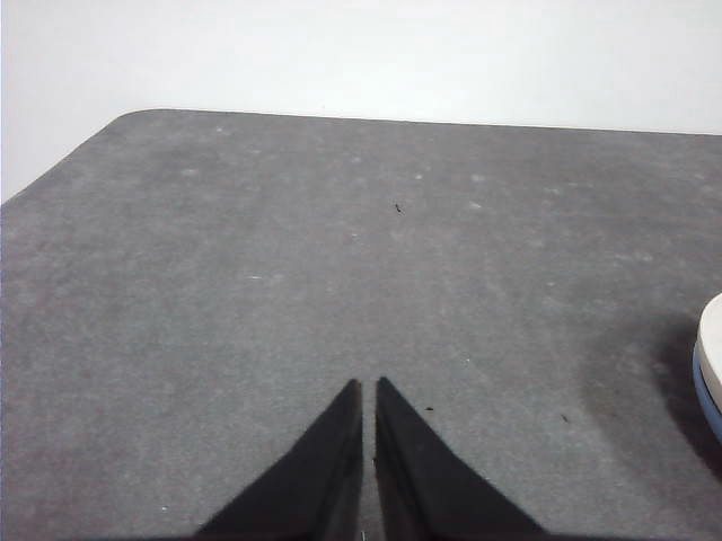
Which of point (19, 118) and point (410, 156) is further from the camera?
point (19, 118)

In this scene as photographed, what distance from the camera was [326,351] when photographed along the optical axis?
31.1 centimetres

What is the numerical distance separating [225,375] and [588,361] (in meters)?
0.218

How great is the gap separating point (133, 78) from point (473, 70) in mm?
447

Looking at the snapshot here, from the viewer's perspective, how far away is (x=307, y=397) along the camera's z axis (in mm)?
279

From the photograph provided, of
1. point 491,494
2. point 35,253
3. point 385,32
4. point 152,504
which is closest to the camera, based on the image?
point 491,494

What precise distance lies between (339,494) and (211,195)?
17.20 inches

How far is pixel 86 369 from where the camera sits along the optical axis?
11.35 inches

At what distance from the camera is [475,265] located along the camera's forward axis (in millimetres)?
405

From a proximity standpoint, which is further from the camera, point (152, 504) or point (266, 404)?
point (266, 404)

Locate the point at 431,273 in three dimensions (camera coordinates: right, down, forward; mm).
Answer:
(47, 2, 391)

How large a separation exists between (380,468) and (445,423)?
0.167 meters

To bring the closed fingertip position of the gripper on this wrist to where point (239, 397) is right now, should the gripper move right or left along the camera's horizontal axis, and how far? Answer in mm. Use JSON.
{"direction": "left", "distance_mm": 71}

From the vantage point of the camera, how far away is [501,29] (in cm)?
65.9

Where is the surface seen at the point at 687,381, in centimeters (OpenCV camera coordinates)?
(18.9, 6.6, 30.6)

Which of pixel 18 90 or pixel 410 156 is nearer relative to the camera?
pixel 410 156

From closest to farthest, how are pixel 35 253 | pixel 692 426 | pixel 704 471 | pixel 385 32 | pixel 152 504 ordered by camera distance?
pixel 152 504 → pixel 704 471 → pixel 692 426 → pixel 35 253 → pixel 385 32

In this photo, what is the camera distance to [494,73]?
2.268 feet

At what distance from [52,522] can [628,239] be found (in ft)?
1.489

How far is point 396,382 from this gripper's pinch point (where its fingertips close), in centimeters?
17.3

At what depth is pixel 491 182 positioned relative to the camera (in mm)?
548

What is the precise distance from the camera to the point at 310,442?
9.1 centimetres

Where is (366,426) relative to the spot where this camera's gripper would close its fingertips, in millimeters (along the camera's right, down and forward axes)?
(-3, 51, 141)

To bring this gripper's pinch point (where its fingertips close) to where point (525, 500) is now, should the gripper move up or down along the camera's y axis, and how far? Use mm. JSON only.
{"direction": "down", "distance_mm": 75}

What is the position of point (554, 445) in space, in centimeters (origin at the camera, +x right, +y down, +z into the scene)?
(9.4, 8.9, 26.1)

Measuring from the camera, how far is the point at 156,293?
35.0cm

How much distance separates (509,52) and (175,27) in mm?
427
